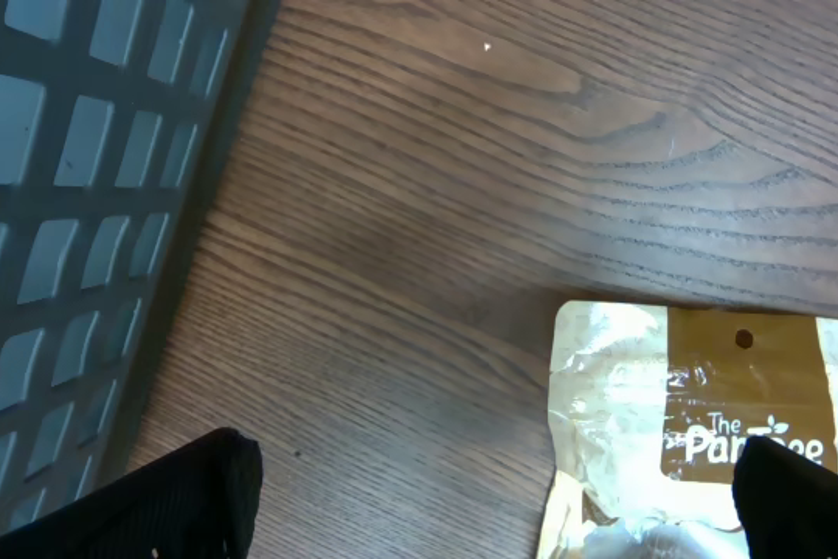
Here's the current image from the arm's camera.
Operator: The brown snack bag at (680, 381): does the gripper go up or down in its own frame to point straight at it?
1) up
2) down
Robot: 2)
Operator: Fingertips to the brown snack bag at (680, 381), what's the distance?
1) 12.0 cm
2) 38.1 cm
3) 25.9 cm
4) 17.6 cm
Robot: 1)
